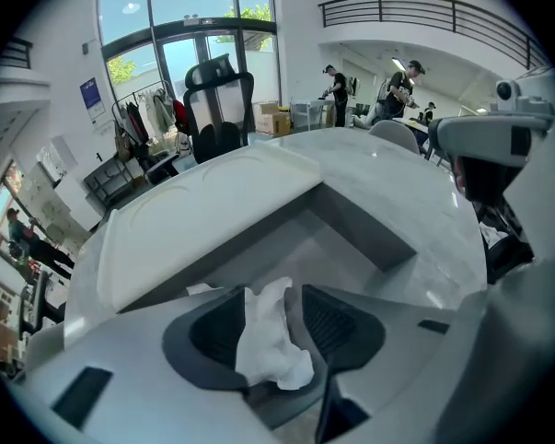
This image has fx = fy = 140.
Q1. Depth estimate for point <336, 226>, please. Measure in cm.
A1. Its depth is about 17.1 centimeters.

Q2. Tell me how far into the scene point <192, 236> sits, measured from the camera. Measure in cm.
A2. That's 10.6 centimeters.

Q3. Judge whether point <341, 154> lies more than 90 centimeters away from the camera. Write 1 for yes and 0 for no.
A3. 0

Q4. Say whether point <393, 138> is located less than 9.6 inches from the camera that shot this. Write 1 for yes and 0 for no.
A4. 0

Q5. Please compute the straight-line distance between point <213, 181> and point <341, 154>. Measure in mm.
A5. Around 364 millimeters.

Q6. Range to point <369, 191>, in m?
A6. 0.245 meters from the camera.

